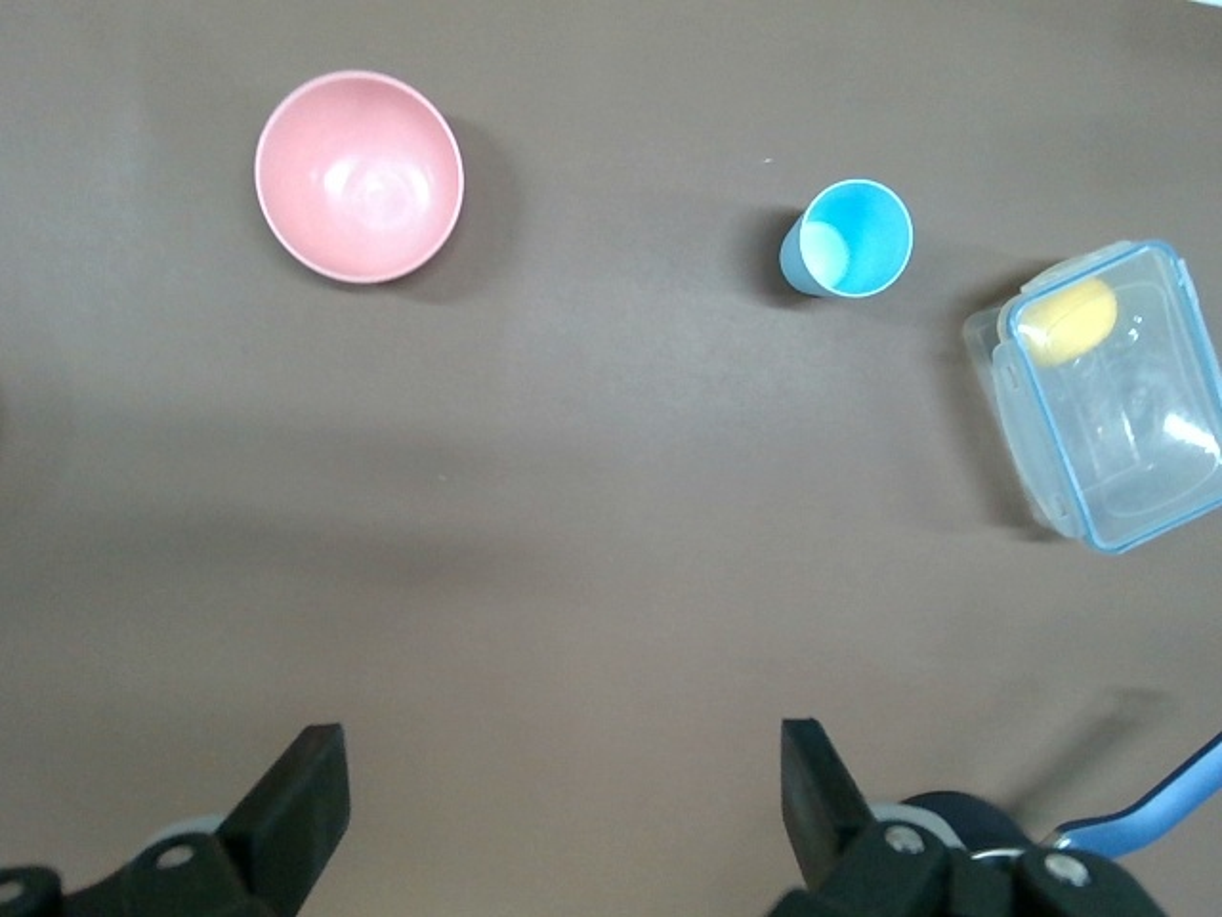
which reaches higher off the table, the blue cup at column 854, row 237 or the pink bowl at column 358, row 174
blue cup
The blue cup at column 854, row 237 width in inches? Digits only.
3.3
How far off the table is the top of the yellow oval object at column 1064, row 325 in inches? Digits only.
2.6
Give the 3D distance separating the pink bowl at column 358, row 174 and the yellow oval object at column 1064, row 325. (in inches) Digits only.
20.4
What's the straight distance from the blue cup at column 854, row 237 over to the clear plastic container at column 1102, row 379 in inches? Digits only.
8.4
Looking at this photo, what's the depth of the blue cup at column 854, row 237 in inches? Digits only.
21.9
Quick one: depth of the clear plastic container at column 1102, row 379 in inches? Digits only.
21.5
